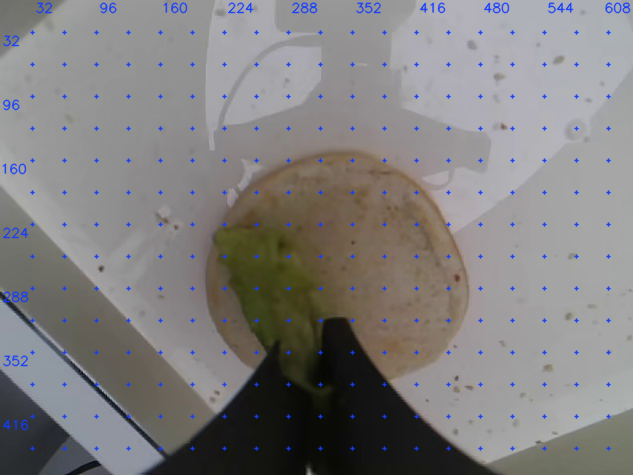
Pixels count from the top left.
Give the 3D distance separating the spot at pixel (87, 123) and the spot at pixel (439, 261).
0.12 m
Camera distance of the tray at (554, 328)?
0.18 m
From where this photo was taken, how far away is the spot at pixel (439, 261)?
0.16 m
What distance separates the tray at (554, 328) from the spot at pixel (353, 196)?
0.09 m
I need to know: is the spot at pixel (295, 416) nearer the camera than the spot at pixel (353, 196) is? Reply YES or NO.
YES
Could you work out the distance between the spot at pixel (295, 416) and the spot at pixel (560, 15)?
0.13 m
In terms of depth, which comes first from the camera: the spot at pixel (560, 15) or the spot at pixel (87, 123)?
the spot at pixel (560, 15)
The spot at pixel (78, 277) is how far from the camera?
0.18 m
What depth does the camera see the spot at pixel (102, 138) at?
0.16 m
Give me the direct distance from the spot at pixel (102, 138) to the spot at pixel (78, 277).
0.06 m
